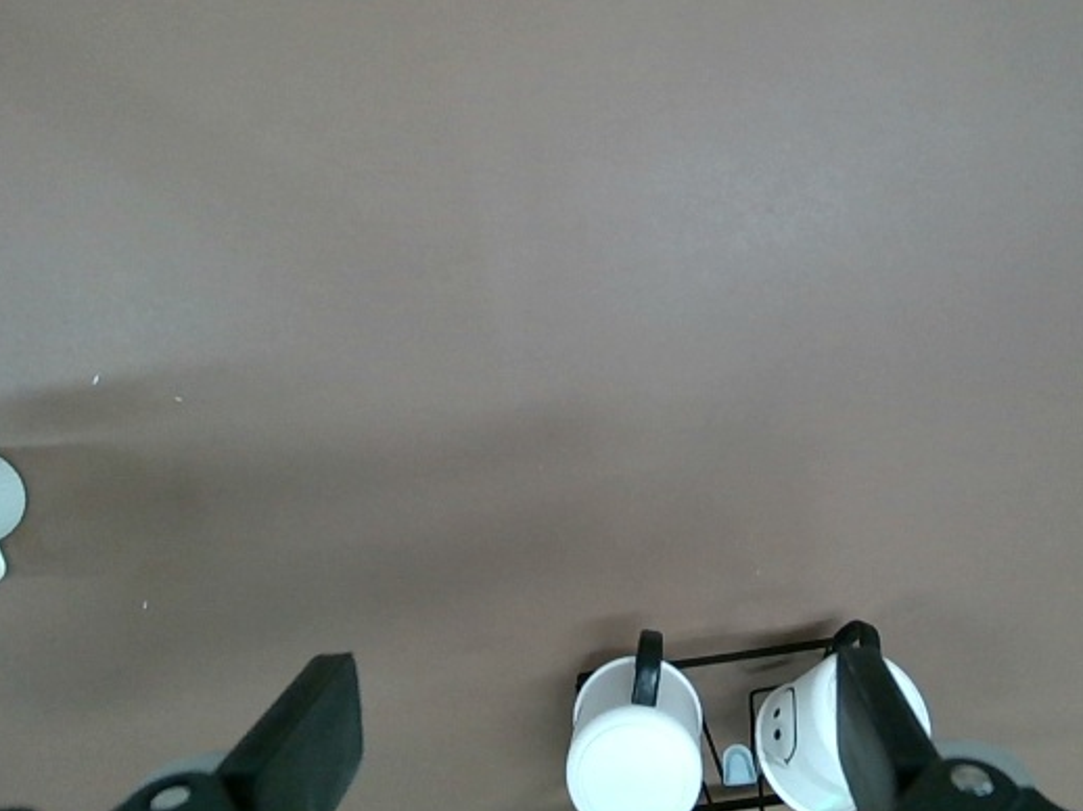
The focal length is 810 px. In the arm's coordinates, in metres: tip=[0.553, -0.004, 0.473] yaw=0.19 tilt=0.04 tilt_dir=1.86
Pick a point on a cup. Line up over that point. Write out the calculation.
Cup: pixel (636, 763)
Going straight down, the gripper lands at: (636, 400)
Error right in the picture ≈ -0.001 m
Error up in the picture ≈ -0.221 m
Picture right, in the arm's axes = (cos(yaw), sin(yaw)) = (cos(0.19), sin(0.19)) = (0.982, 0.189)
Picture up, in the arm's axes = (-sin(yaw), cos(yaw)) = (-0.189, 0.982)
Move = error right × picture right + error up × picture up = -0.001 × (0.982, 0.189) + (-0.221) × (-0.189, 0.982) = (0.041, -0.217) m
Goal = tip + move = (0.553, -0.004) + (0.041, -0.217) = (0.594, -0.221) m
Length of the move = √(0.041² + (-0.217)²) = 0.221 m
Lined up to begin with (within 0.02 m)? 0.221 ≥ 0.02, so no
